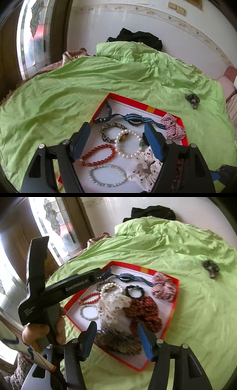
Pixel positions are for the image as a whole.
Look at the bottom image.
What's the z-distance of the red-rimmed white tray seen at (x=175, y=292) from the camera? No need to be exact.
=> 21 cm
What's the z-distance of the spot at pixel (x=152, y=274) from the camera? No need to be exact.
=> 28 cm
What's the z-distance of the spot at pixel (x=147, y=250) from the camera? No need to be exact.
=> 41 cm
What's the z-distance of the spot at pixel (x=85, y=305) from the camera? No need to be exact.
=> 26 cm
What's the z-distance of the spot at pixel (x=45, y=265) from the camera? No need to be exact.
=> 68 cm
What's the z-distance of the spot at pixel (x=119, y=357) from the camera? No need to be exact.
=> 16 cm
So how far away from us is the spot at pixel (x=171, y=290) in this picture? No need to be exact.
=> 20 cm
Give me the depth of the spot at pixel (x=49, y=293). No need to be exact.
=> 9 cm
